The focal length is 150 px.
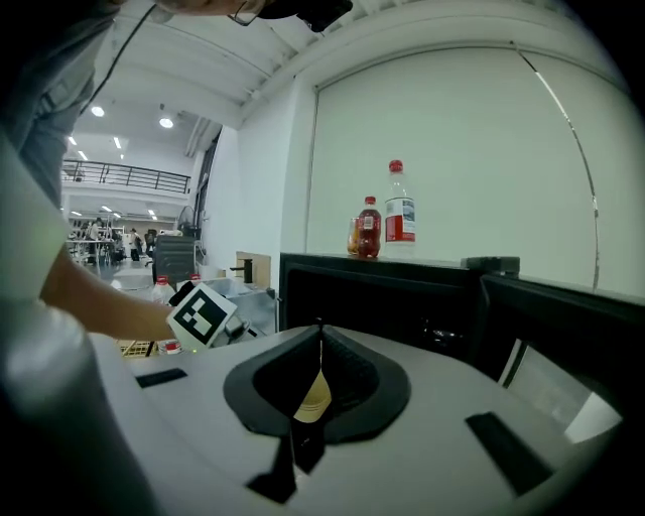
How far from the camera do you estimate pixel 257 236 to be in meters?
1.047

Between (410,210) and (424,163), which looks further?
(424,163)

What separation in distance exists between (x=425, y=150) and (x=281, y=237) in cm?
91.4

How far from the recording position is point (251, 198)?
1.126 m

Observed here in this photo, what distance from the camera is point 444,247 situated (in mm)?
562

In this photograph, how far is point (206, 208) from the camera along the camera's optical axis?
210.9 centimetres

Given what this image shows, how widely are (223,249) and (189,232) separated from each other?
4.751ft

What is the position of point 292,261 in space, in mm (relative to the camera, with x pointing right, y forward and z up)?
(-61, 290, -13)

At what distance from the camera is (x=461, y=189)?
506mm

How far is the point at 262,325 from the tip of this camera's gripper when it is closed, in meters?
0.825

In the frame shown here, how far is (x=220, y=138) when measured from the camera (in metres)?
2.085

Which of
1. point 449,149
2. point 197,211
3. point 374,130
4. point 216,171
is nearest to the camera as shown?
point 449,149

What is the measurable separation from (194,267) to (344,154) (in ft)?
6.371

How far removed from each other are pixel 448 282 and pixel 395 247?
0.489 ft

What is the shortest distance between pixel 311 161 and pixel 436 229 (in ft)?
3.017

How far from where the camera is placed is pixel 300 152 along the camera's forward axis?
0.936 metres

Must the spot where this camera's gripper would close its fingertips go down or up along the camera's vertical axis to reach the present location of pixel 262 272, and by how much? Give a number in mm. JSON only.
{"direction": "down", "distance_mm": 63}

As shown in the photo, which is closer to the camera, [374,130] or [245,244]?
[374,130]

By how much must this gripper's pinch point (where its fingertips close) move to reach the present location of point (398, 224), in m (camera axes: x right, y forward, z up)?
(0.144, 0.156, 0.110)

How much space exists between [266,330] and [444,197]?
114.3 cm

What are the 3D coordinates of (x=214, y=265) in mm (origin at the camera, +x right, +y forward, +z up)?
(-1426, 1717, -136)

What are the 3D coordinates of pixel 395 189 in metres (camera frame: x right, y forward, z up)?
(0.141, 0.273, 0.129)

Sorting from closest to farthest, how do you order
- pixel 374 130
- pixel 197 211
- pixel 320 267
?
pixel 320 267
pixel 374 130
pixel 197 211

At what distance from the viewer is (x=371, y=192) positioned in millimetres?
760

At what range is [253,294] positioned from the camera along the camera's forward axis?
74.2 cm

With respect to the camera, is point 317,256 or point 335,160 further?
point 335,160

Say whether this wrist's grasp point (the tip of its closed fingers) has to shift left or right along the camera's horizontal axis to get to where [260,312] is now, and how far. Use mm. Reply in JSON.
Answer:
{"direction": "left", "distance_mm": 344}
